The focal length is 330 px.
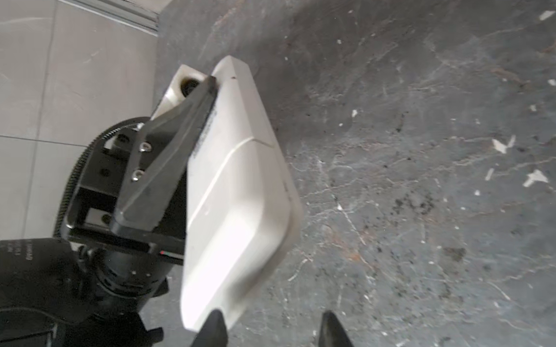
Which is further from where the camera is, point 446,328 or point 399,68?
point 399,68

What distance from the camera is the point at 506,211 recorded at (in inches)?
7.94

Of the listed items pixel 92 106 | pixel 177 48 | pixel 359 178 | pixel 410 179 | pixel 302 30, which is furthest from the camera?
pixel 92 106

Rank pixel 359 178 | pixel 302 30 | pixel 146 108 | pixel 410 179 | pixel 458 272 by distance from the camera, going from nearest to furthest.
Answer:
pixel 458 272 < pixel 410 179 < pixel 359 178 < pixel 302 30 < pixel 146 108

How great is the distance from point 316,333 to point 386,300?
7.9 centimetres

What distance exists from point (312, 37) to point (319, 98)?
6.5 cm

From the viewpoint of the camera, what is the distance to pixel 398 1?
258mm

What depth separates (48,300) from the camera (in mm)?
210

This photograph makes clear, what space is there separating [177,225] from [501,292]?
192 millimetres

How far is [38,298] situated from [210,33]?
1.301 feet

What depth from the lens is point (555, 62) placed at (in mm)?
185

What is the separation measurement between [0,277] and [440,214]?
0.280m

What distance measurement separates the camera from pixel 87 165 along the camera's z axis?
0.186 meters

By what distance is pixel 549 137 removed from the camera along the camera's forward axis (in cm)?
18.7

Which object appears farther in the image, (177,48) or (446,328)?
(177,48)

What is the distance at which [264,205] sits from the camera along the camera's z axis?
0.091 m

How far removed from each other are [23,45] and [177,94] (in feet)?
1.766

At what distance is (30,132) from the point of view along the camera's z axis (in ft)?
1.904

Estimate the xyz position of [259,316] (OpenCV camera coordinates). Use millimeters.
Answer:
(-20, 139, 361)

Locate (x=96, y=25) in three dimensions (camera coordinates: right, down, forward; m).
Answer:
(-0.384, -0.293, 0.656)

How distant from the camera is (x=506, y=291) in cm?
20.1

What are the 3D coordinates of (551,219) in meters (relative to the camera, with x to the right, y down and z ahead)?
(0.150, 0.023, 0.186)

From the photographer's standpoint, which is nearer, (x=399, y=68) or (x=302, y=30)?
(x=399, y=68)
